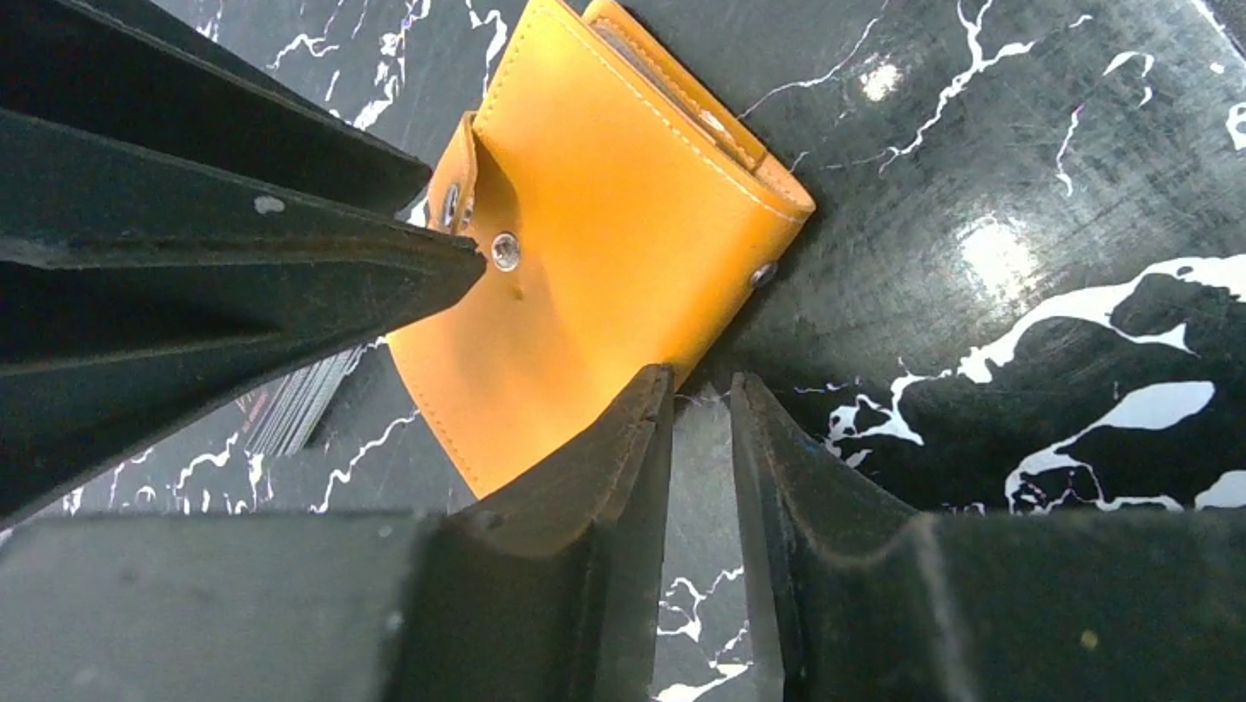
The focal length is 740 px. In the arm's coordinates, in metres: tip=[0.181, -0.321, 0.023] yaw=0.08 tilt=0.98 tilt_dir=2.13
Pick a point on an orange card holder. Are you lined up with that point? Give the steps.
Orange card holder: at (625, 198)
Where the gripper would land if it went straight down: (722, 381)
Gap right in the picture ≈ -0.011 m
Gap up in the picture ≈ 0.037 m
Picture right, in the arm's axes = (cos(yaw), sin(yaw)) = (cos(0.08), sin(0.08)) = (0.997, 0.080)
Picture up, in the arm's axes = (-sin(yaw), cos(yaw)) = (-0.080, 0.997)
Move = gap right × picture right + gap up × picture up = -0.011 × (0.997, 0.080) + 0.037 × (-0.080, 0.997) = (-0.014, 0.036) m
Target = tip + move = (0.181, -0.321) + (-0.014, 0.036) = (0.167, -0.285) m
Length of the move = √((-0.014)² + 0.036²) = 0.039 m
Lined up (within 0.02 m)? 0.039 ≥ 0.02, so no
